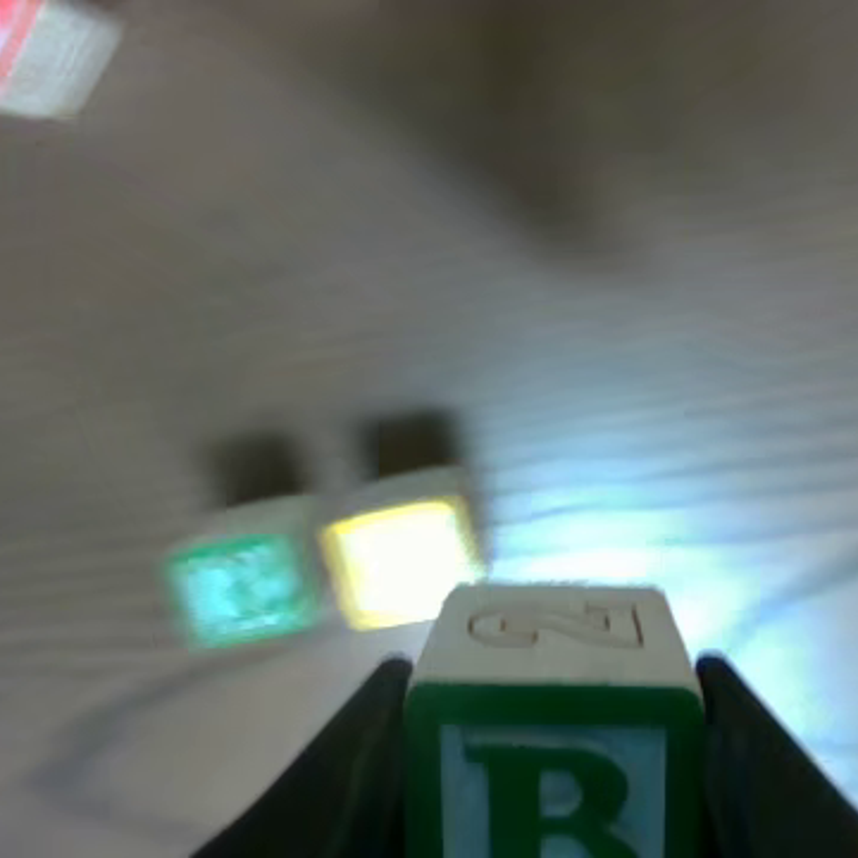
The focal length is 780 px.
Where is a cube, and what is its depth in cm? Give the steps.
Position in the image: (556, 692)
Endpoints: (406, 720), (701, 720)
Apparent span = 701 - 406 = 295 px
Actual span ~ 2.9 cm
Depth = focal length * actual span / apparent span = 780 * 2.9 / 295 = 7.7 cm
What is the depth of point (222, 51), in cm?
19.3
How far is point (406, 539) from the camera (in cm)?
19.2
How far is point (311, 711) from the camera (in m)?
0.24
